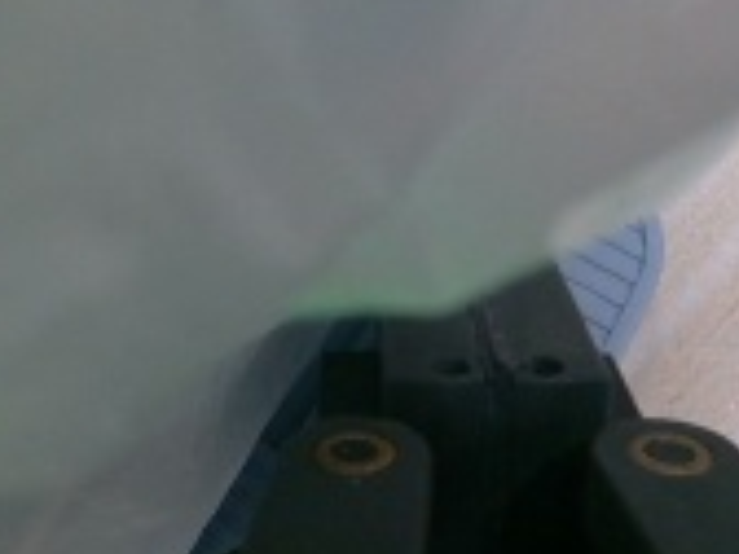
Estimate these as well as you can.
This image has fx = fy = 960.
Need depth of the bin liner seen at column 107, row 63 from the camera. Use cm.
13.0
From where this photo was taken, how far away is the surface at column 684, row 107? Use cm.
11.6
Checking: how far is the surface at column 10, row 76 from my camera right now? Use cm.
13.0
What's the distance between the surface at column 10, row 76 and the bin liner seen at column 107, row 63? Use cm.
1.3
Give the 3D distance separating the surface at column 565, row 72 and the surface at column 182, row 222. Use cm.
5.3
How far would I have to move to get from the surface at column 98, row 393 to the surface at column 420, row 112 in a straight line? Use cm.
5.5
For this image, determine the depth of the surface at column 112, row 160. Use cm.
12.7
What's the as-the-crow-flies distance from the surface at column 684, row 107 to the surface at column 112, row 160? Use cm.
7.4
